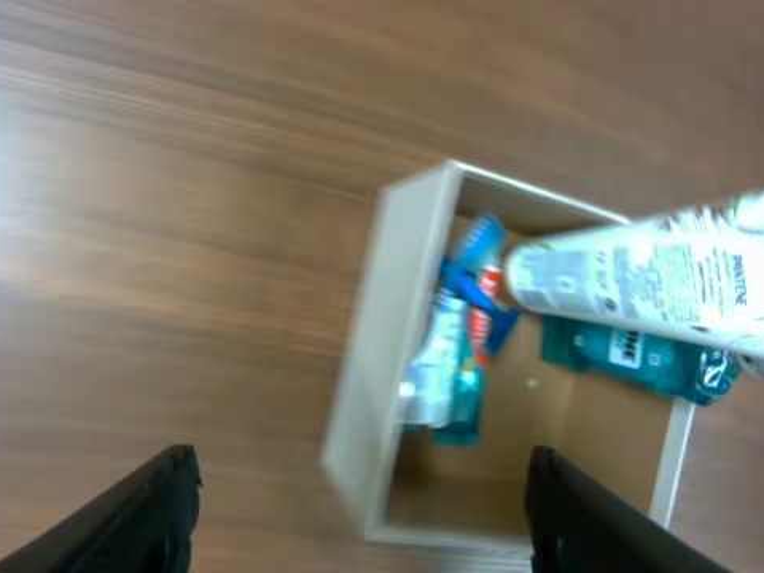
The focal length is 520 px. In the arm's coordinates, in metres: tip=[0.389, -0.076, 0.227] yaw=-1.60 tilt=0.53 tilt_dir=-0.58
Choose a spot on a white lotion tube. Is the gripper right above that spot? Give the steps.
White lotion tube: at (737, 276)
Going straight down, the gripper lands at: (253, 335)
Gap right in the picture ≈ 0.180 m
Gap up in the picture ≈ 0.038 m
Picture right, in the arm's axes = (cos(yaw), sin(yaw)) = (cos(-1.60), sin(-1.60)) = (-0.029, -1.000)
Picture up, in the arm's axes = (-sin(yaw), cos(yaw)) = (1.000, -0.029)
Move = gap right × picture right + gap up × picture up = 0.180 × (-0.029, -1.000) + 0.038 × (1.000, -0.029) = (0.033, -0.181) m
Target = tip + move = (0.389, -0.076) + (0.033, -0.181) = (0.422, -0.257) m
Distance to move = √(0.033² + (-0.181)²) = 0.184 m
Lined up (within 0.02 m)? 0.184 ≥ 0.02, so no
